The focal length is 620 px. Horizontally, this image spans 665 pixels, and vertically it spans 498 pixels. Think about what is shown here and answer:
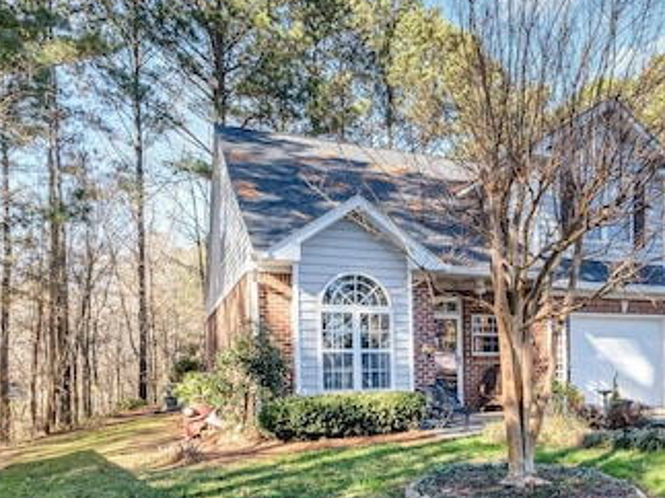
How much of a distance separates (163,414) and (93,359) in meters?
7.00

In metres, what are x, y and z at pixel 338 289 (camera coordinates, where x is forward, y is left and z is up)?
(11.59, -0.17, -0.76)

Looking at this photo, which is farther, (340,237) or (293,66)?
(293,66)

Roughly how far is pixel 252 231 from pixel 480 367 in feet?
18.3

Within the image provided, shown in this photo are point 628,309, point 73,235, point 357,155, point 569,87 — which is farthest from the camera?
point 73,235

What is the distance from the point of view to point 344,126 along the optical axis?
24095 mm

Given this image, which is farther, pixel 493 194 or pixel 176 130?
pixel 176 130

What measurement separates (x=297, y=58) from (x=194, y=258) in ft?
32.4

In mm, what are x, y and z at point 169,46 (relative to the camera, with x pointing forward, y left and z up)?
(22973, 5400, 6957)

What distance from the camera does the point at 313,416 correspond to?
10.2 meters

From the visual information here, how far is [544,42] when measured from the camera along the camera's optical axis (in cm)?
563

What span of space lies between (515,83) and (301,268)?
6303 millimetres

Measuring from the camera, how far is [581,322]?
13.3 metres

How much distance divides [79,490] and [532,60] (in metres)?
7.56

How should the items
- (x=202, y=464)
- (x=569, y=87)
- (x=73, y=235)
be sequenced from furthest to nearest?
(x=73, y=235)
(x=202, y=464)
(x=569, y=87)

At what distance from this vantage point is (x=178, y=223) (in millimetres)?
25743

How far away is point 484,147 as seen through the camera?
5.95m

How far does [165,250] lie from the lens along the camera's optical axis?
1070 inches

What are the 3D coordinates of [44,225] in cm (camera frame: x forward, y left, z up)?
(1616, 669, 52)

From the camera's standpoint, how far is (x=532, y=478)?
6.13 m

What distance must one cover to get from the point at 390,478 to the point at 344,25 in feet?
67.5

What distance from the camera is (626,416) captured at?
9.71m

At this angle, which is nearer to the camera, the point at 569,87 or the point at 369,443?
the point at 569,87
